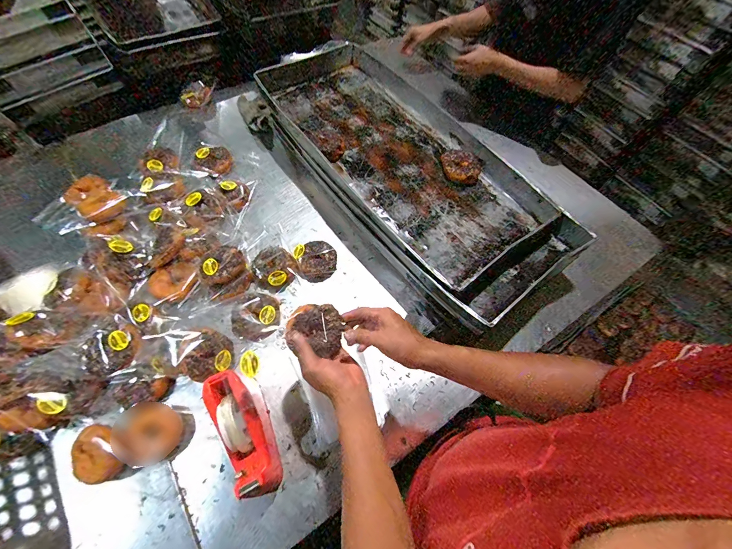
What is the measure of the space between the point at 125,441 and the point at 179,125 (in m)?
0.91

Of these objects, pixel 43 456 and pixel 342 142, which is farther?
pixel 342 142

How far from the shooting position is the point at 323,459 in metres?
0.59

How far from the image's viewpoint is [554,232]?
74.7cm

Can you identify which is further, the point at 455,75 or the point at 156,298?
the point at 455,75

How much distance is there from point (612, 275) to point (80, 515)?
1.15 meters

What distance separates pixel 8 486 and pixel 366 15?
1571mm

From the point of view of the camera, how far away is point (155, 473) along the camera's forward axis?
1.869ft

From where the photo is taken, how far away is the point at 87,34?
3.625ft

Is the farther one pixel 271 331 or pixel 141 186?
pixel 141 186

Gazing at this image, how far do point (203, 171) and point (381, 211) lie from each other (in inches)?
20.55

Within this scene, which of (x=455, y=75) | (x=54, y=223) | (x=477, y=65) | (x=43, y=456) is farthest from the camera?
(x=455, y=75)

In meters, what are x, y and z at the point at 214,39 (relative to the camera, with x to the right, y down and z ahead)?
(-0.564, -0.879, 1.191)

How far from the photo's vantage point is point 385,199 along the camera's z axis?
2.592 ft

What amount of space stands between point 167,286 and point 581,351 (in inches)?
38.04

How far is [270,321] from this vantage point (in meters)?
0.68

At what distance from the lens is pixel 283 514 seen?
0.56m

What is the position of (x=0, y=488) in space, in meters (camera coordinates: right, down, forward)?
(-0.643, 0.376, 0.561)

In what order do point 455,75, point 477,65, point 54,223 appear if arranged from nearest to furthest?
point 54,223
point 477,65
point 455,75

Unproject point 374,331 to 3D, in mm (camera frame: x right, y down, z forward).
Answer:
(13, 84, 466)

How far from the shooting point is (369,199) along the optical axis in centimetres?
78.1

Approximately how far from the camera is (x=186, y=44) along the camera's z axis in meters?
1.19

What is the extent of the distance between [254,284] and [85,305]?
0.34m
